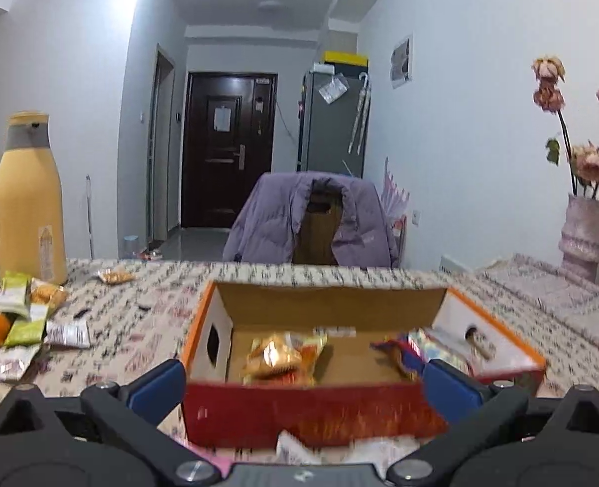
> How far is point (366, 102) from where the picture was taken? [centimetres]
About 306.9cm.
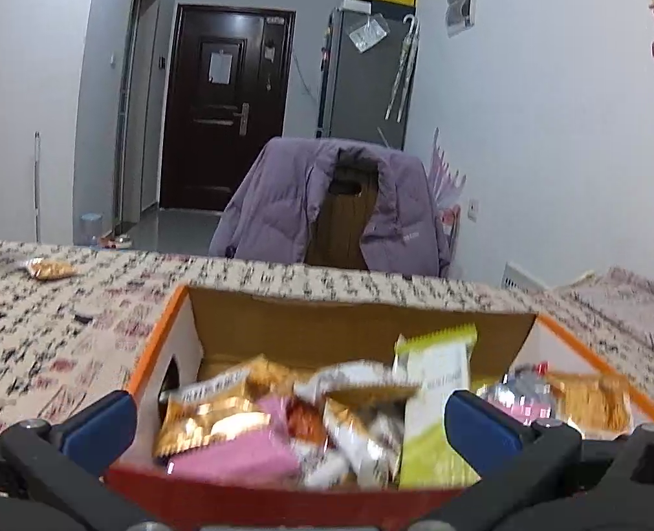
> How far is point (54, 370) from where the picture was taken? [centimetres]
About 34.2cm.
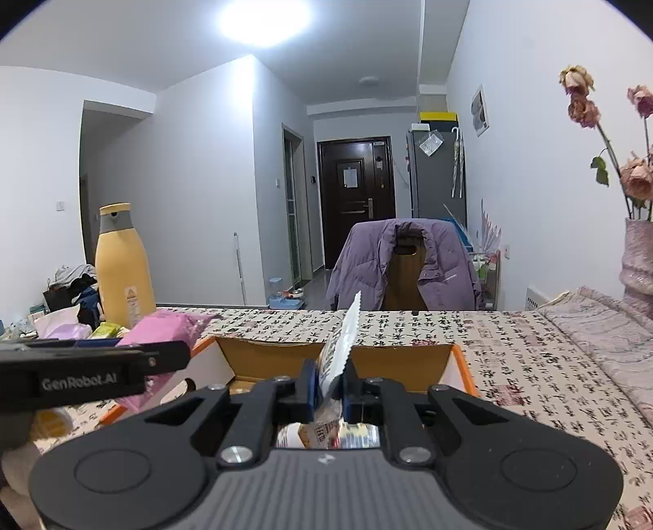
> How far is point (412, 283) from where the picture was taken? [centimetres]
About 117.6cm.
